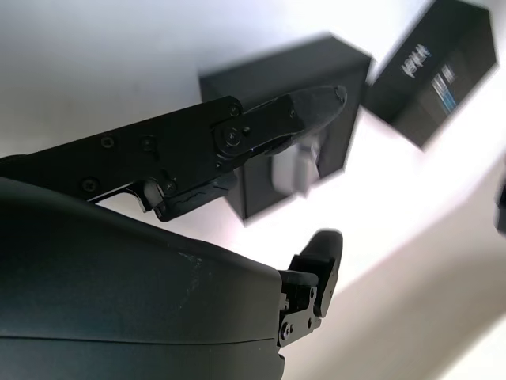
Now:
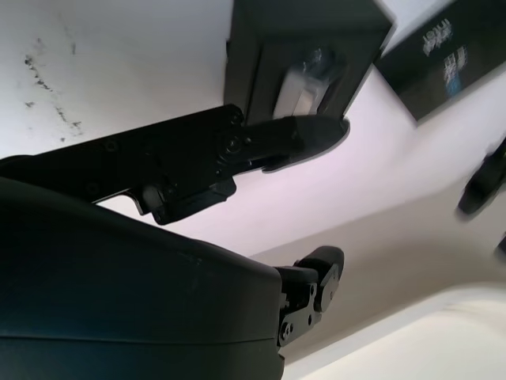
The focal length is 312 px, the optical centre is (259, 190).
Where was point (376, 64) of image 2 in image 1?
[366, 102]
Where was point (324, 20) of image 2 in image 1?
[301, 72]
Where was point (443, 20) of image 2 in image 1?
[417, 46]
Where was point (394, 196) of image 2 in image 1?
[417, 224]
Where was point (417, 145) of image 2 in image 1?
[425, 168]
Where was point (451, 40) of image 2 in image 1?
[432, 60]
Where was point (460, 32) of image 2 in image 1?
[438, 51]
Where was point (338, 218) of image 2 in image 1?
[367, 263]
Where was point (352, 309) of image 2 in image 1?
[412, 358]
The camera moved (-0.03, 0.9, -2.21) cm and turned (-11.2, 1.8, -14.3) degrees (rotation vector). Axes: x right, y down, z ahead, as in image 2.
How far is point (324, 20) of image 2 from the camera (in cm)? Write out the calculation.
Same point in image 1: (301, 72)
Lens distortion: small
Corrected for the turn = (301, 72) rotated by (11.2, -1.8, 14.3) degrees = (333, 12)
Disparity in x = 333 − 324 = 9 px, too small to triangulate
Estimated depth ≈ 16.6 cm
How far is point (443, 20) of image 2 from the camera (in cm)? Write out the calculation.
Same point in image 1: (417, 46)
Lens distortion: small
Corrected for the turn = (417, 46) rotated by (11.2, -1.8, 14.3) degrees = (462, 17)
Disparity in x = 462 − 443 = 19 px
Pixels from centre = 462 − 259 = 203 px
Depth = (focal length × move right − pixels from centre × move ahead) / disparity = (312 × (-0.03) − 203 × (-2.21)) / 19 = (-9.36 − (-448.63)) / 19 = 439.27 / 19 = 23.1 cm
